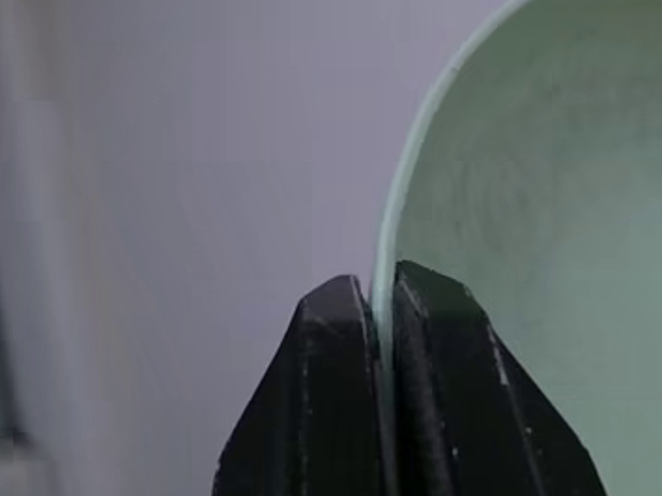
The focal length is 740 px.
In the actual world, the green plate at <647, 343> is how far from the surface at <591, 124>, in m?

0.043 m

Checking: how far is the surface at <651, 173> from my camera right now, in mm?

151 mm

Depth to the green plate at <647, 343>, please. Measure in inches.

5.5 in

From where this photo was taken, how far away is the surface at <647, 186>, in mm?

151 mm

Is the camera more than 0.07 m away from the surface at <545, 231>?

yes

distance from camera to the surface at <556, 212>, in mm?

137 mm

